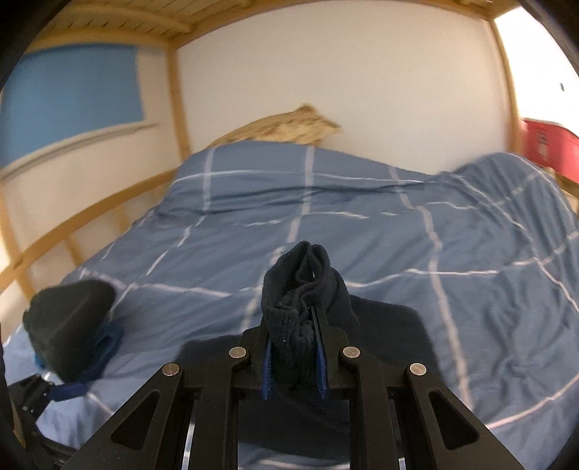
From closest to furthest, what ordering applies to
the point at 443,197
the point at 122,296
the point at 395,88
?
the point at 122,296, the point at 443,197, the point at 395,88

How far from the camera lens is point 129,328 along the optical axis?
12.47 inches

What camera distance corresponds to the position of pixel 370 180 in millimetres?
708

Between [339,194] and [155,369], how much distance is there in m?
0.66

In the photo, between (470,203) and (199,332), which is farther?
(470,203)

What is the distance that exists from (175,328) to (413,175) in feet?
3.00

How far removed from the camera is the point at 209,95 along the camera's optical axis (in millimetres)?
966

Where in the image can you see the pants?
(300, 289)

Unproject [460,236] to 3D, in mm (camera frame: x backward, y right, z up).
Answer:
(-385, 366, 27)

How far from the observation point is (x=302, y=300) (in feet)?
0.36

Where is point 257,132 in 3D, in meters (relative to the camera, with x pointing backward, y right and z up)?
(-0.703, -0.124, 0.412)

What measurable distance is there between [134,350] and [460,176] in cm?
117.0

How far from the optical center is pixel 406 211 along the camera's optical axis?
47.5cm

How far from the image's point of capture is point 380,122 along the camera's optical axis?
2.765 ft

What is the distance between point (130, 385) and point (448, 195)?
937mm

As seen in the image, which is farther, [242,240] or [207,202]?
[207,202]

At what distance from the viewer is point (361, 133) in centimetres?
89.5

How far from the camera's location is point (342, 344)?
82 millimetres
